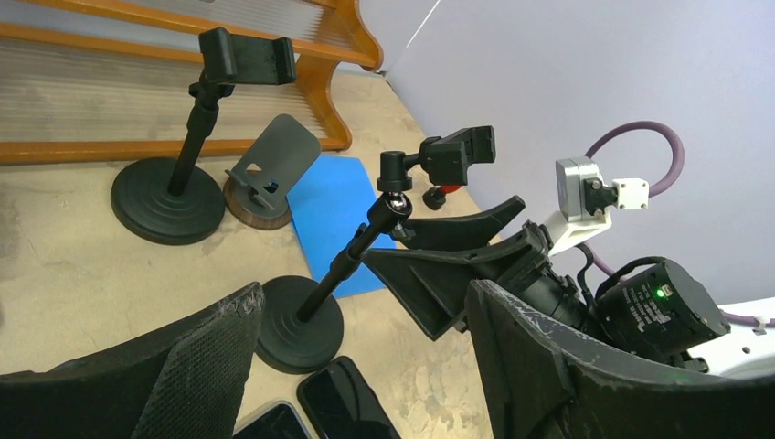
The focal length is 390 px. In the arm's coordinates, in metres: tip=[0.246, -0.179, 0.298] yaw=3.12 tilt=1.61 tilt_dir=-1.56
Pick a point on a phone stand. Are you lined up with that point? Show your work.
Phone stand: at (168, 203)
Going straight down, the gripper lands: below the image
Gap right in the image ≈ -0.110 m
Gap up in the image ≈ 0.221 m
Image right, in the arm's axes = (cos(yaw), sin(yaw)) = (cos(3.12), sin(3.12)) = (-1.000, 0.022)
Image up, in the arm's axes = (-sin(yaw), cos(yaw)) = (-0.022, -1.000)
Move = gap right × image right + gap up × image up = -0.110 × (-1.000, 0.022) + 0.221 × (-0.022, -1.000) = (0.105, -0.223) m
New position = tip + move = (0.246, -0.179) + (0.105, -0.223) = (0.351, -0.402) m
Distance to move = √(0.105² + (-0.223)²) = 0.246 m
Lined up (within 0.02 m)? 0.246 ≥ 0.02, so no
